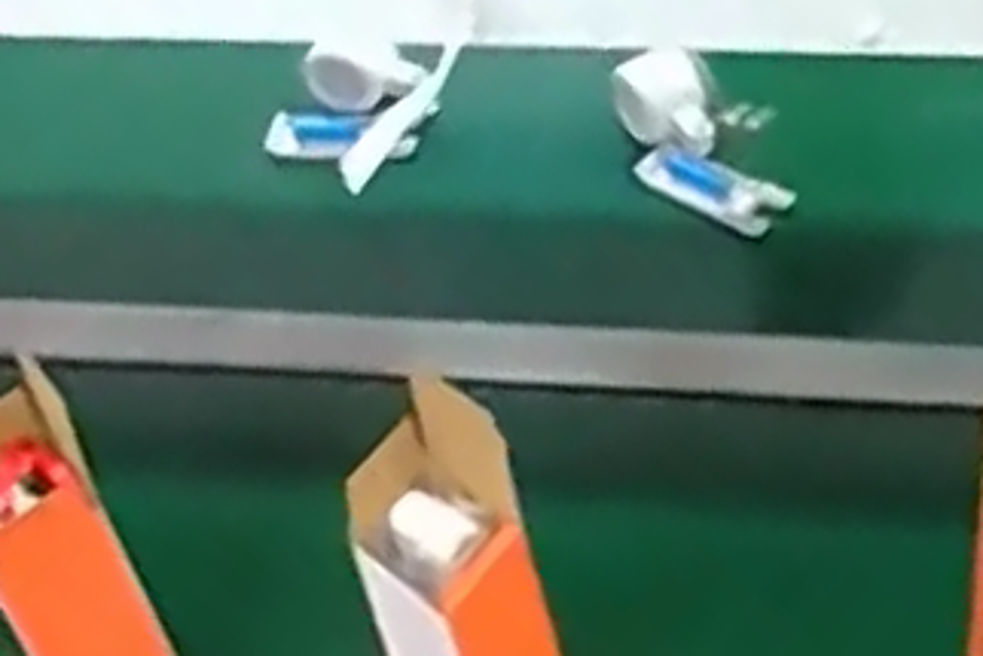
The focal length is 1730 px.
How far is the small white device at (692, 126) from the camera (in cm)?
115.8
